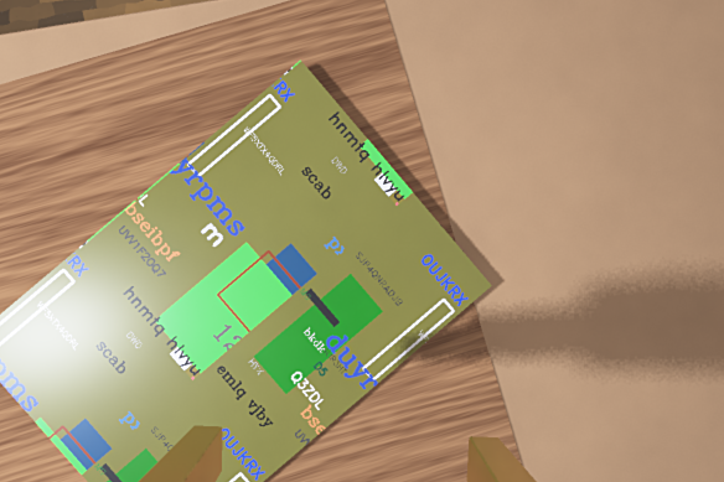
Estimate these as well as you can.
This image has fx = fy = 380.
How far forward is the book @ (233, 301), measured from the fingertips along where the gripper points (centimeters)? 8.1 cm.
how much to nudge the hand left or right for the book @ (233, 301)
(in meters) 0.059 m to the left.
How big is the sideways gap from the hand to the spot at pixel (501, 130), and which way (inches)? 3.3 in to the right.
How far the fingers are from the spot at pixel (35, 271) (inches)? 7.8 in.
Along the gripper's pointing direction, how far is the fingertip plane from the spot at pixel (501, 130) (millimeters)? 103 mm.
